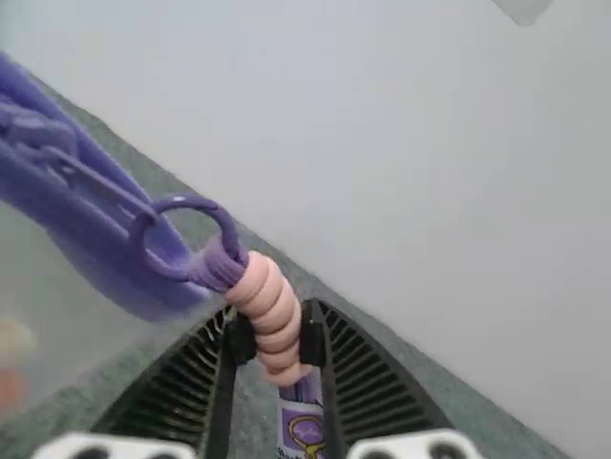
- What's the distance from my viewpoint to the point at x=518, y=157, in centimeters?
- The point at x=518, y=157 sits about 42.0 centimeters away.
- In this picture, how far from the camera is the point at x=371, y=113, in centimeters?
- Maybe 43.1 centimeters.
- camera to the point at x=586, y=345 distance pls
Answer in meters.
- It's about 0.482 meters away.
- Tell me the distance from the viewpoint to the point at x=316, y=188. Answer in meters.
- 0.475 meters or so.
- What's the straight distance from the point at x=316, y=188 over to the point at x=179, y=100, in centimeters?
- About 17.8 centimeters.
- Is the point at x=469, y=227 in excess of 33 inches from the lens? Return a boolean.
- False
